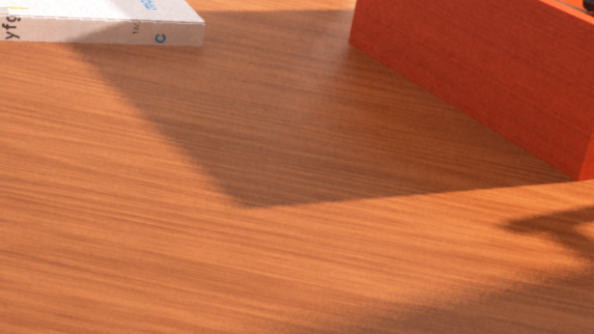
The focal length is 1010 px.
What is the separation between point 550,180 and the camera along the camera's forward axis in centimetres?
49.1

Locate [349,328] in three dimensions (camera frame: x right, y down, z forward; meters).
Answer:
(0.018, 0.055, 0.343)

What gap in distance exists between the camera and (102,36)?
56.2cm

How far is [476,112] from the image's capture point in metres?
0.550

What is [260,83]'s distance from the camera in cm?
54.7

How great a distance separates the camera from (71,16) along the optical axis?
0.552 meters

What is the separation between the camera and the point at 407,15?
1.938 feet

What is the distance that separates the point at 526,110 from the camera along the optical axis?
0.518m

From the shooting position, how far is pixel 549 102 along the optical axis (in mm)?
505

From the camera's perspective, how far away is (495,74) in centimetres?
53.5
